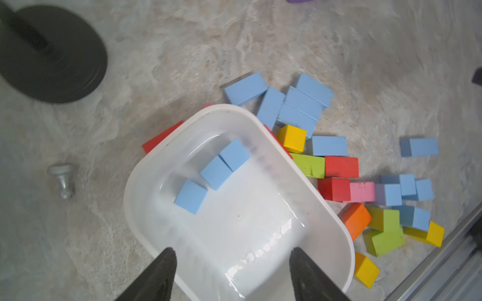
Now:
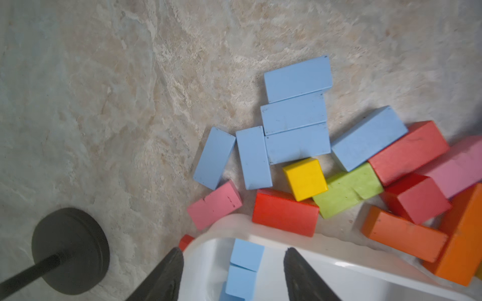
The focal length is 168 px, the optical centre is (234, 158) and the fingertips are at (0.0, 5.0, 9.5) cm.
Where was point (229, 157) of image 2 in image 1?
[252, 99]
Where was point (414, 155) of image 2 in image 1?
[344, 169]
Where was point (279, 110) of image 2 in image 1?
[299, 96]
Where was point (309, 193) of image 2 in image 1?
[292, 146]
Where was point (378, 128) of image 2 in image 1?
[335, 143]
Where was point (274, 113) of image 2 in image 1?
[295, 94]
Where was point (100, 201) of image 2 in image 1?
[127, 45]
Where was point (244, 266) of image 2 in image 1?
[226, 162]
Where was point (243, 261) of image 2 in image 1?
[228, 158]
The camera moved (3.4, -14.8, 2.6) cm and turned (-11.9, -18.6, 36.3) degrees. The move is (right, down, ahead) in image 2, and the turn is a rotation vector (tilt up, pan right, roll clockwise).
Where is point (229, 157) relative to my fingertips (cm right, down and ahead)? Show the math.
Match in image 1: (252, 99)
Lens distortion: small
Corrected for the turn = (252, 99) rotated by (11.9, 18.6, -36.3) degrees = (254, 36)
Parallax in y = 36 - 157 = -121 px
Pixels from centre = 36 - 158 = -122 px
Depth = (focal length * move down - pixels from centre * move ahead) / parallax = (168 * (-14.8) - (-122) * 2.6) / (-121) = (-2486.4 - (-317.2)) / (-121) = -2169.2 / (-121) = 17.9 cm
Right of the camera = (x - centre x) * depth / focal length = (229 - 234) * 17.9 / 168 = -0.5 cm
Down from the camera = (y - centre y) * depth / focal length = (157 - 158) * 17.9 / 168 = -0.1 cm
From the fingertips = (right, down, depth) - fingertips = (-0.5, -0.1, 17.9) - (0.0, 5.0, 9.5) = (-0.5, -5.1, 8.4) cm
Is that point where the fingertips would close? no
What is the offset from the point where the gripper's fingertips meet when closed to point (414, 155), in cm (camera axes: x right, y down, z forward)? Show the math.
Match in image 1: (344, 169)
Lens distortion: small
Corrected for the turn = (344, 169) rotated by (11.9, 18.6, -36.3) degrees = (418, 16)
Parallax in y = 16 - 155 = -139 px
Pixels from centre = 16 - 158 = -142 px
Depth = (focal length * move down - pixels from centre * move ahead) / parallax = (168 * (-14.8) - (-142) * 2.6) / (-139) = (-2486.4 - (-369.2)) / (-139) = -2117.2 / (-139) = 15.2 cm
Right of the camera = (x - centre x) * depth / focal length = (414 - 234) * 15.2 / 168 = 16.3 cm
Down from the camera = (y - centre y) * depth / focal length = (155 - 158) * 15.2 / 168 = -0.3 cm
From the fingertips = (right, down, depth) - fingertips = (16.3, -0.3, 15.2) - (0.0, 5.0, 9.5) = (16.3, -5.3, 5.7) cm
Is that point where the fingertips would close? no
